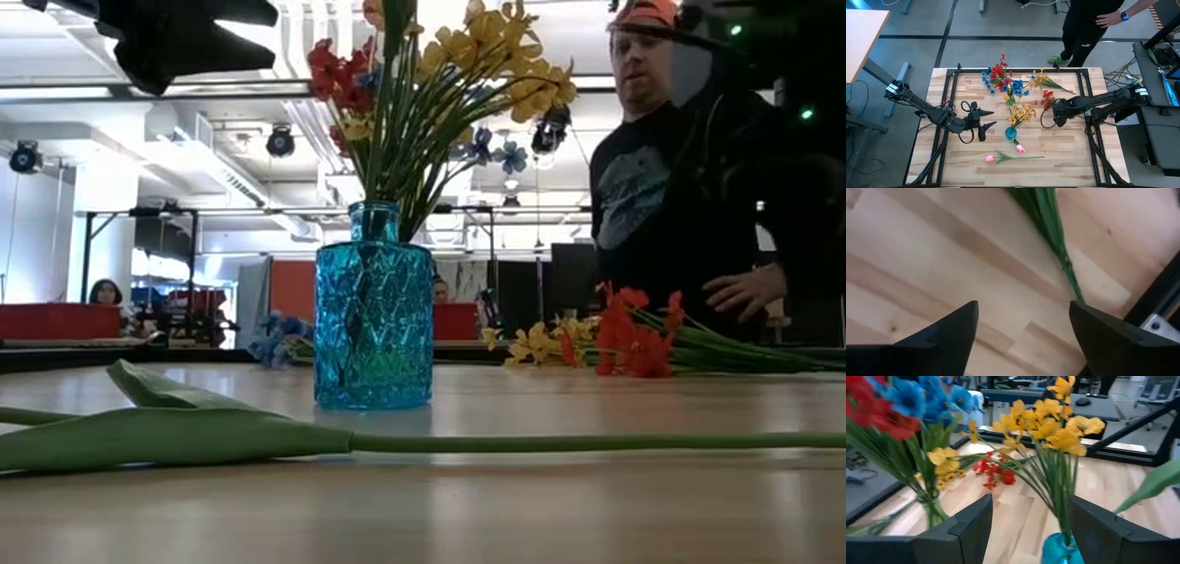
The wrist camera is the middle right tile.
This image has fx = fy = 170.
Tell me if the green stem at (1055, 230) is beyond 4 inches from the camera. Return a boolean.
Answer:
true
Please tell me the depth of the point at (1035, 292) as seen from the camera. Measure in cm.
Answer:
The point at (1035, 292) sits about 17.9 centimetres away.
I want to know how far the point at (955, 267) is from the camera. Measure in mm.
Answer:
Somewhere near 160 millimetres.
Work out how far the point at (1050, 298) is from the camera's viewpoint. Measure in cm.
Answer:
18.3 centimetres or so.
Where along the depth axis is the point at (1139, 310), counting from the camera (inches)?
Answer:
Looks like 7.7 inches.
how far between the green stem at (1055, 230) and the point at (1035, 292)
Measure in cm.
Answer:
It's about 6.5 centimetres.
